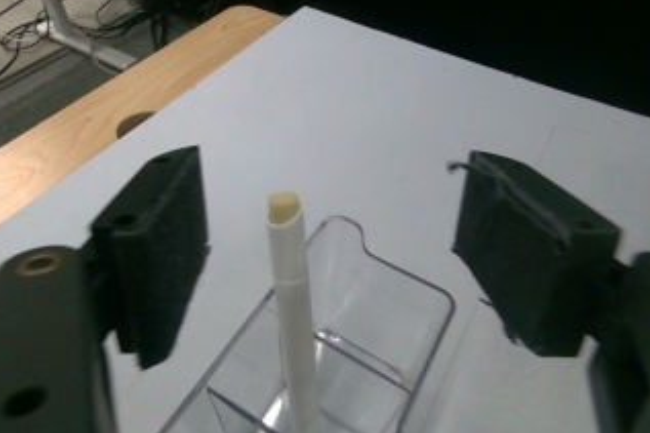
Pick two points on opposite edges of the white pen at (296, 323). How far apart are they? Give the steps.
Physical size ≈ 1.2 cm
Opposite edges: (279, 325), (311, 322)
Size in the image = √((311 - 279)² + (325 - 322)²) = 32 px
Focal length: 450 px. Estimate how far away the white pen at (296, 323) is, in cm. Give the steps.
Distance from the camera = focal length × physical size / size in the image = 450 × 1.2 / 32 = 16.9 cm
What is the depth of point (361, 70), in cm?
44.6
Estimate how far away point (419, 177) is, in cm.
34.8
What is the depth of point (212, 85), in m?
0.421
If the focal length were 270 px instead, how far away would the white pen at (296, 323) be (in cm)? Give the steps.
Distance from the camera = focal length × physical size / size in the image = 270 × 1.2 / 32 = 10.1 cm
